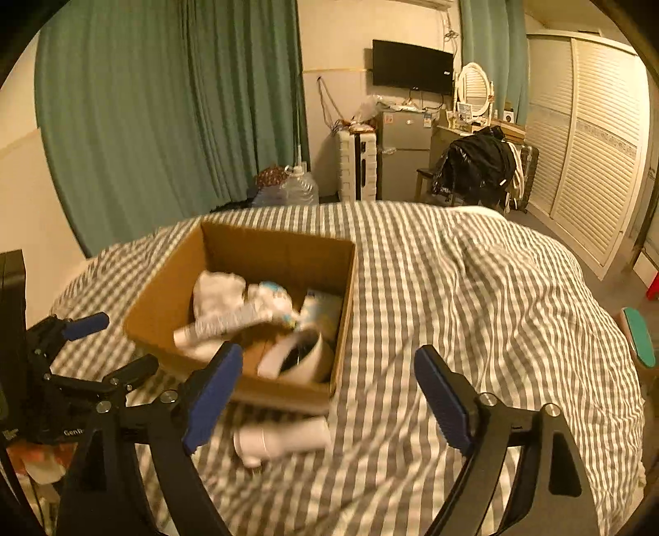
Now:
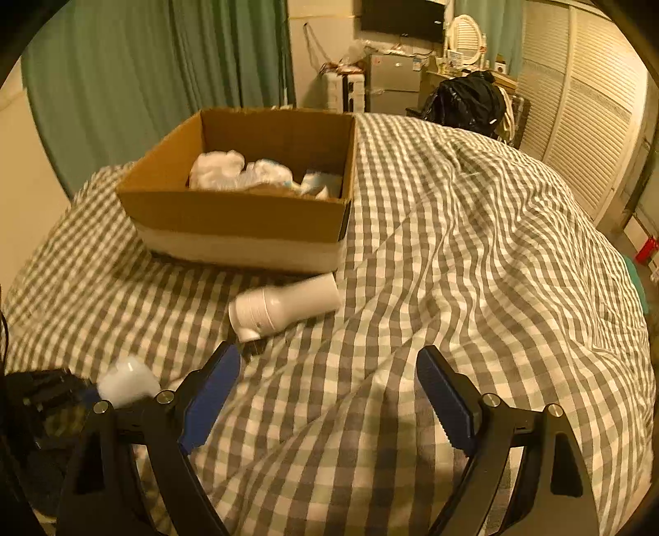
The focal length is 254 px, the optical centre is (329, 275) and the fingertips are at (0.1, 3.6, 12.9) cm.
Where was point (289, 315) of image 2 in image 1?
[285, 450]
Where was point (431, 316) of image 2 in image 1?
[405, 464]
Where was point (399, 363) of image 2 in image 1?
[365, 504]
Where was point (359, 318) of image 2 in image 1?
[341, 460]
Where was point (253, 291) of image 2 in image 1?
[255, 428]
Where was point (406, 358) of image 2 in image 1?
[371, 501]
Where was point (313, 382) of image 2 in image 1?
[300, 504]
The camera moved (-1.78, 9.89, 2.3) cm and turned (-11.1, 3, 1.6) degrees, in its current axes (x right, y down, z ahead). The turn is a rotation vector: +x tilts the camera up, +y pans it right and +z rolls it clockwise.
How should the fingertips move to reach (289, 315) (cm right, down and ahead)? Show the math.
Same point in image 1: (285, 450)
Lens distortion: too large to triangulate
Depth ≈ 21.1 cm
Right of the camera = (x - centre x) × depth / focal length = (289 - 329) × 21.1 / 254 = -3.3 cm
Down from the camera = (y - centre y) × depth / focal length = (315 - 275) × 21.1 / 254 = 3.3 cm
From the fingertips = (right, down, depth) - fingertips = (-3.3, 3.3, 21.1) - (0.1, 3.6, 12.9) = (-3.4, -0.3, 8.2) cm
Between the fingers? no
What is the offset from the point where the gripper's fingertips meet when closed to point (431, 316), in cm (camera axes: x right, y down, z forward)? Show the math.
Same point in image 1: (405, 464)
Lens distortion: too large to triangulate
Depth ≈ 18.6 cm
Right of the camera ≈ 7.9 cm
Down from the camera ≈ 3.2 cm
From the fingertips = (right, down, depth) - fingertips = (7.9, 3.2, 18.6) - (0.1, 3.6, 12.9) = (7.8, -0.4, 5.7) cm
Between the fingers? no
